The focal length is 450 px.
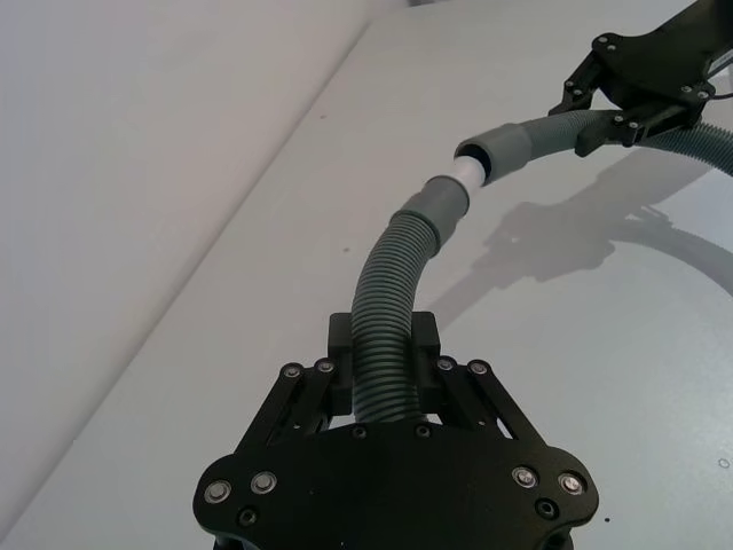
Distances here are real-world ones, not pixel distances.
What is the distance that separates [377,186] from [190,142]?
0.20 metres

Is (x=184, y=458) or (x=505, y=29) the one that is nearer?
(x=184, y=458)

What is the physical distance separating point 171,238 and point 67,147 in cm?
13.1

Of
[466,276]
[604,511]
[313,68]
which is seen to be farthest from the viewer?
[313,68]

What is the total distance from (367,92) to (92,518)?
56.7 cm

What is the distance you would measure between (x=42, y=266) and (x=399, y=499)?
32.9 centimetres

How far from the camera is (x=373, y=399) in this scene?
5.90 inches

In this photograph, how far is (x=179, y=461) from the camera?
31.9cm

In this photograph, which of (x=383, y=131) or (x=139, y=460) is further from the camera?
(x=383, y=131)

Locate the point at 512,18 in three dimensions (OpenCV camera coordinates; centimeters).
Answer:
(22.3, -39.0, 67.6)

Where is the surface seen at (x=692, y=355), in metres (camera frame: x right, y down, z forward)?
(0.219, 0.053, 0.299)

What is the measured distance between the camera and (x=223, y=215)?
20.07 inches

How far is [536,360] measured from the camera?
322mm

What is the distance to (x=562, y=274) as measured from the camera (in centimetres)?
36.4

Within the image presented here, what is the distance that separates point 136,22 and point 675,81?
1.308 ft

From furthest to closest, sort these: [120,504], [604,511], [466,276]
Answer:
[466,276], [120,504], [604,511]

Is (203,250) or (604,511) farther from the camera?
(203,250)

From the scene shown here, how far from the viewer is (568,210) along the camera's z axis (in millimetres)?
406

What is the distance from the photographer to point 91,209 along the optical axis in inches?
13.76

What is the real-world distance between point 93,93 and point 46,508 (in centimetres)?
30.0

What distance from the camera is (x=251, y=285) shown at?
1.422ft

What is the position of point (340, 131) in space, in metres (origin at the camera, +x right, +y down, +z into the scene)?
(-0.032, -0.188, 0.582)

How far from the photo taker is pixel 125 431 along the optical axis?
1.118 feet
